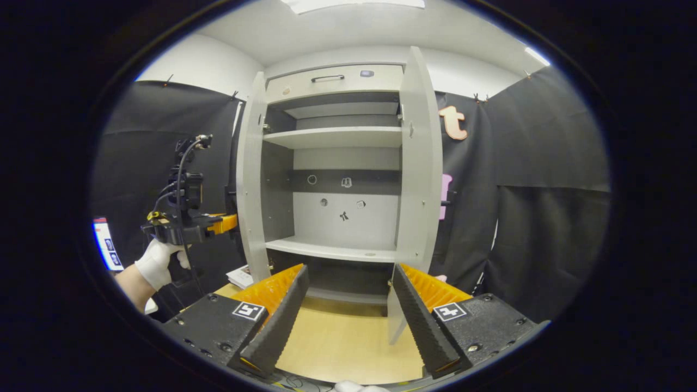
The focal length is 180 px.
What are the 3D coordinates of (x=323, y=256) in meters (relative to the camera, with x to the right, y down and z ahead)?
(-0.095, 0.229, 0.594)

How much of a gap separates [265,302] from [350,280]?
0.769 meters

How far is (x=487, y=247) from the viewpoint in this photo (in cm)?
92.1

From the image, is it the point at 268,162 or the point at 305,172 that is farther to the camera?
the point at 305,172

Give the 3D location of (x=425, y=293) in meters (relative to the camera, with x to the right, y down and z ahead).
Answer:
(0.052, 0.072, 0.095)

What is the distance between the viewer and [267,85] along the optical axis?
1.621ft

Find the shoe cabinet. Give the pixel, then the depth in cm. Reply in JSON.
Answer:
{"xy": [337, 163], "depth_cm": 82.5}

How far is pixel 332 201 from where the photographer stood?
86.4 cm

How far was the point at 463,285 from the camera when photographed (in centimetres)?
100.6

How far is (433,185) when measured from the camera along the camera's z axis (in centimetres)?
22.0

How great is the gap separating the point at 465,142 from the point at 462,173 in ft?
0.803

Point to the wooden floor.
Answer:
(340, 343)

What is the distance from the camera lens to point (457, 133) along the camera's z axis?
2.995 ft

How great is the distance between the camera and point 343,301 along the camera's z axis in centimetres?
62.1

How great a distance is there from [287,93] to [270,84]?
128 millimetres

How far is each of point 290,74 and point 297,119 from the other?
1.035 ft

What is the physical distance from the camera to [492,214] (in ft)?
2.934

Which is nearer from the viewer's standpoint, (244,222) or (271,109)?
(244,222)

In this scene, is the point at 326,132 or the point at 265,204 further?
the point at 265,204
